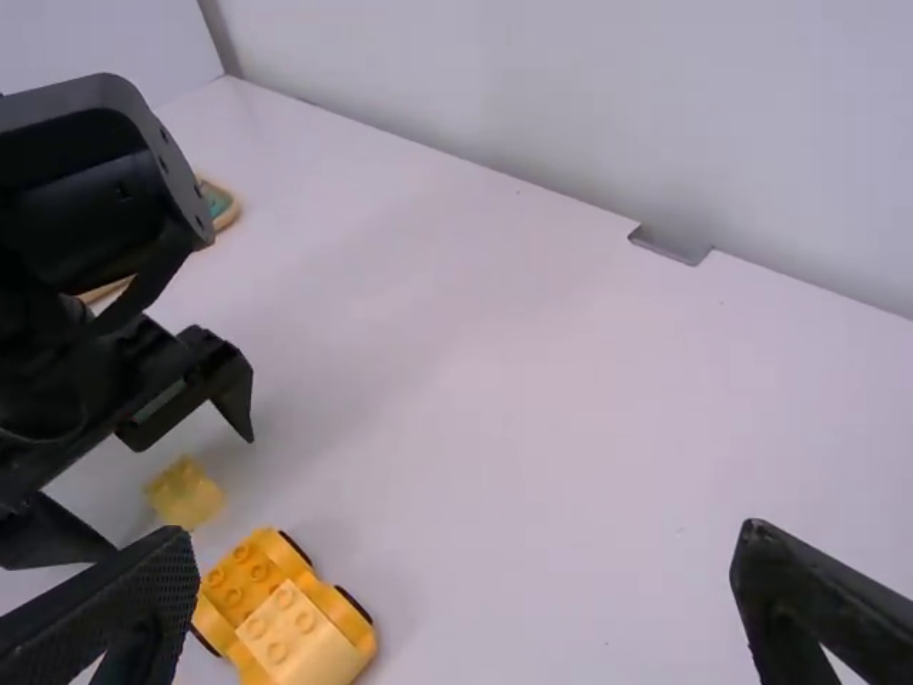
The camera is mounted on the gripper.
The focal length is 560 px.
### Is 'go left' good advice for getting the gripper to the small yellow block @ [181, 493], judging by the camera view?
yes

### In a selfie-style mirrored version of this photo, is the yellow car on the right side?
yes

### Reading the photo as a north-up map, which of the yellow car or the small yellow block @ [181, 493] would you reach first when walking in from its northern edge?
the small yellow block

### Which direction, right or left, do you sweep the yellow car to get it farther from the gripper, as the camera sees it?
left

### The small yellow block @ [181, 493] gets reached by a sideways scan starting at the image centre if the scan goes which way, right or left?
left

